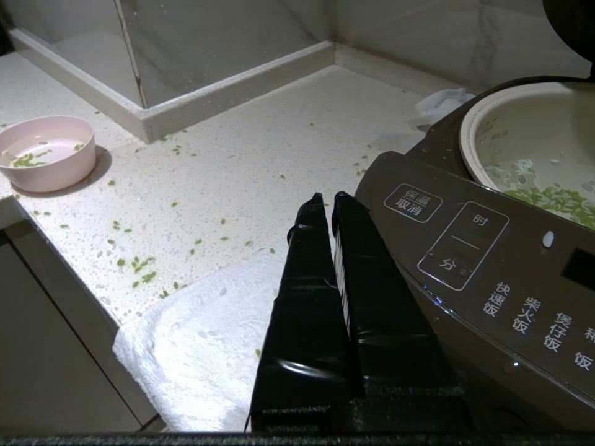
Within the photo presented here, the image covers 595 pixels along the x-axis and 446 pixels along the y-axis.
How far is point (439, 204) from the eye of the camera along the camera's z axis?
190 millimetres

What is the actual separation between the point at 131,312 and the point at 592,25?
469mm

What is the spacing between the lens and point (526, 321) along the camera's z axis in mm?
152

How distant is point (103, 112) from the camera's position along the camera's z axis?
0.632m

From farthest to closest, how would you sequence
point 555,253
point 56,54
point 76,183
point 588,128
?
point 56,54 > point 76,183 > point 588,128 > point 555,253

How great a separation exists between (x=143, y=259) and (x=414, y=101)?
0.501 meters

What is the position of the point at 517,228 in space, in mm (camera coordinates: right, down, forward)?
(99, 3, 176)

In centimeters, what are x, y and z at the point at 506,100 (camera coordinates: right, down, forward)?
(16.9, -9.9, 31.7)

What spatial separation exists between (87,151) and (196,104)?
17.6cm

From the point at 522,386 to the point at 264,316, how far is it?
0.804 ft

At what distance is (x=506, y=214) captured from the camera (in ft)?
0.596

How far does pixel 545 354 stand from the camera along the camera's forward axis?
0.144 meters

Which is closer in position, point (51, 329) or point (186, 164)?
point (186, 164)

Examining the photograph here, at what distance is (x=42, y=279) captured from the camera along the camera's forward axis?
0.594 m

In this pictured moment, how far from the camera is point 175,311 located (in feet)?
1.193

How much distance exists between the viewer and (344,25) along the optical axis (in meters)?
0.746

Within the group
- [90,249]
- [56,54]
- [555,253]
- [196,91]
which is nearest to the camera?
[555,253]

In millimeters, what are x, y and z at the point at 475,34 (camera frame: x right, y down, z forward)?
(271, -285, 598)

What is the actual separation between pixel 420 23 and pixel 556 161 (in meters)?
0.384

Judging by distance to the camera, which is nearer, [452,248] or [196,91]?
[452,248]

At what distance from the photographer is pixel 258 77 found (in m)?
0.665

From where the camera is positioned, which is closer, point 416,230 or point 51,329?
point 416,230

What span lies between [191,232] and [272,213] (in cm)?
9.4
